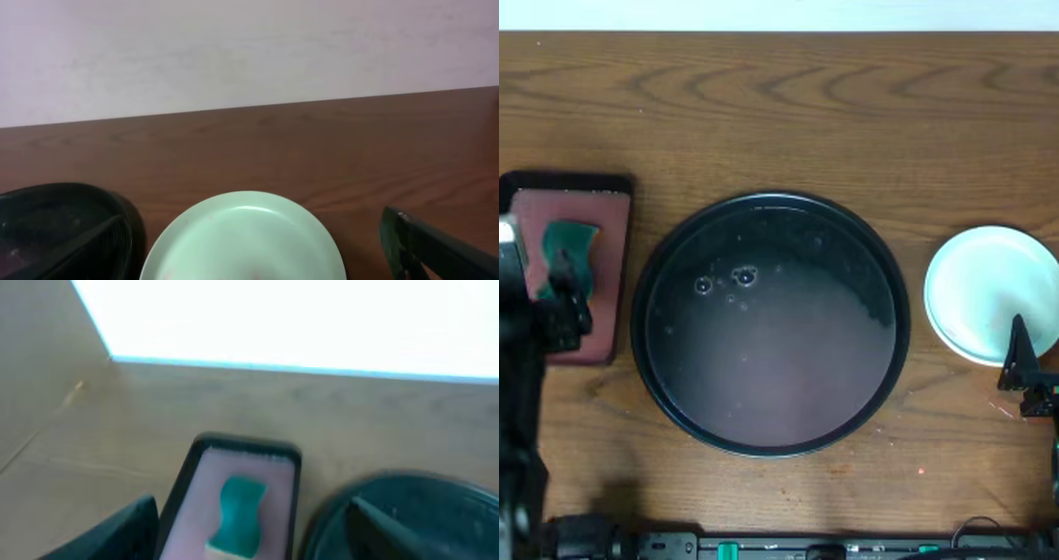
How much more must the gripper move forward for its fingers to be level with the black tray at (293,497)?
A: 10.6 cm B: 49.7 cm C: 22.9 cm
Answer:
C
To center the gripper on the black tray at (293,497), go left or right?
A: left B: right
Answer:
B
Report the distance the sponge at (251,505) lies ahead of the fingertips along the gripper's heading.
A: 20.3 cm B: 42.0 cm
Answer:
A
